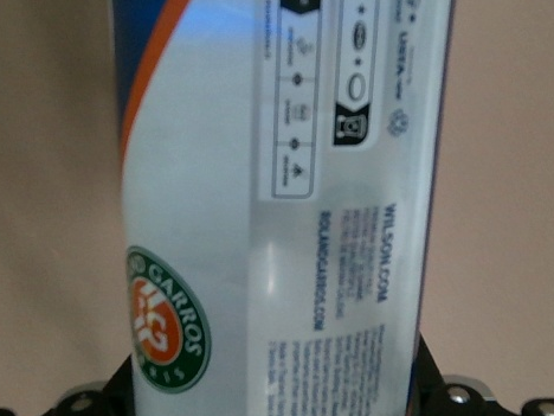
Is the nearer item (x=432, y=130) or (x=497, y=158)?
(x=432, y=130)

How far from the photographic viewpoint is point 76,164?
21.8 cm

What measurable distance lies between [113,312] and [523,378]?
0.730ft

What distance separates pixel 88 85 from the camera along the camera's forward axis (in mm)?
210

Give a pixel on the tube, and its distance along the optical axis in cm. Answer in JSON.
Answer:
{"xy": [272, 382], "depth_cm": 9.5}

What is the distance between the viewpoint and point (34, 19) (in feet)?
0.67

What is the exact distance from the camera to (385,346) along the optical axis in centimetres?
10.0

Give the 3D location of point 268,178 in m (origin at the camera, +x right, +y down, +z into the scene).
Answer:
(-0.001, -0.005, 0.083)

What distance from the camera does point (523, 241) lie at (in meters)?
0.23

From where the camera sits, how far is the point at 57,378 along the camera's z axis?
0.795 feet

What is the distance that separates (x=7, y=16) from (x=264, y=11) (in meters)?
0.18

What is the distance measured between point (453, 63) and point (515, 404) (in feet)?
0.63

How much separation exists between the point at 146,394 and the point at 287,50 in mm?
80

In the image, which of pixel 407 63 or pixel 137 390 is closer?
pixel 407 63

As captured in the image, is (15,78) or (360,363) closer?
(360,363)

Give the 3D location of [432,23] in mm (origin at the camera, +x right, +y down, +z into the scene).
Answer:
(29, -34, 80)

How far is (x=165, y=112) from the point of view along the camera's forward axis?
0.08 m

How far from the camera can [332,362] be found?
9.6 centimetres
